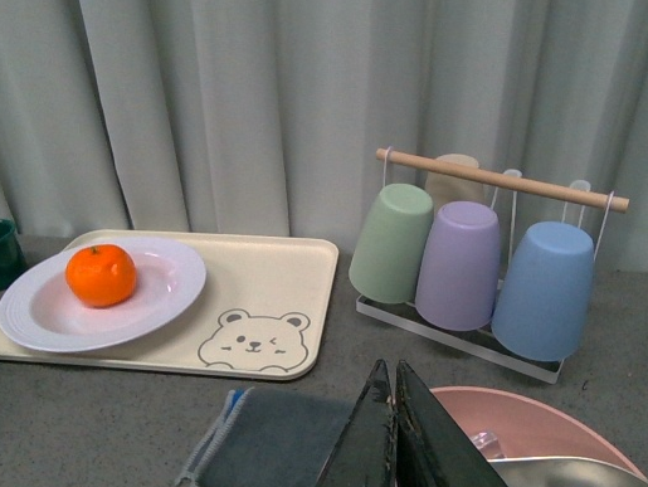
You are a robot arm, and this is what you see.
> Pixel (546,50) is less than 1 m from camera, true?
Yep
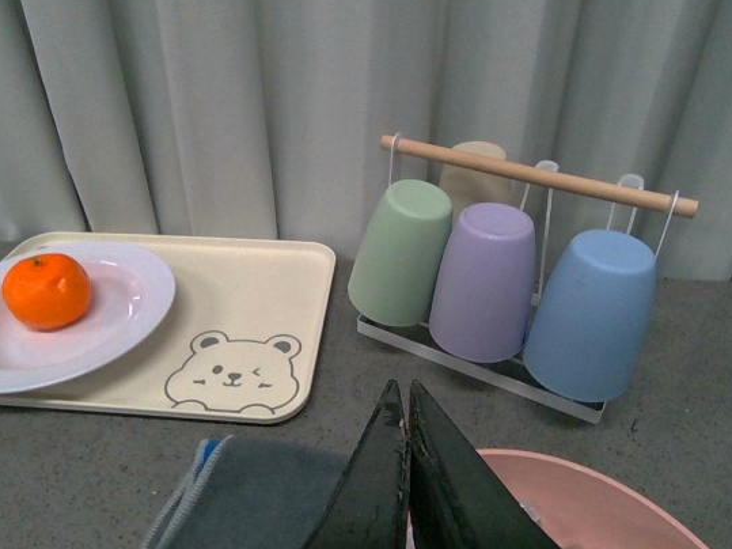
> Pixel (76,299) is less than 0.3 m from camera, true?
Nope
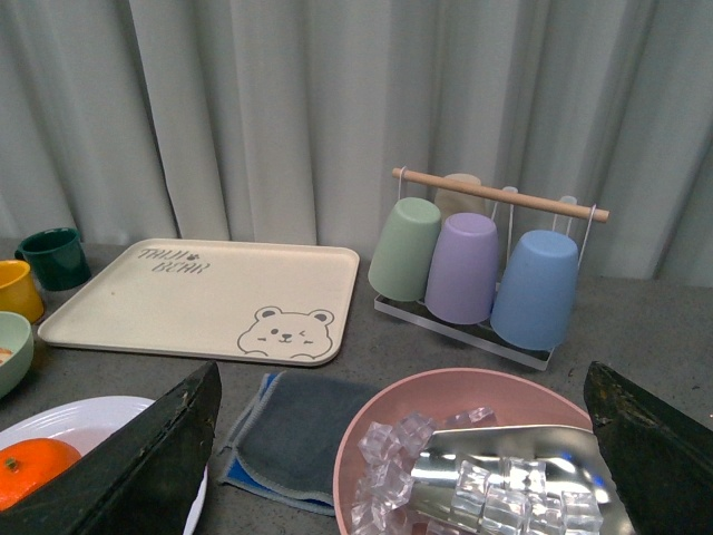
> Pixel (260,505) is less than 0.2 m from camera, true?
Nope
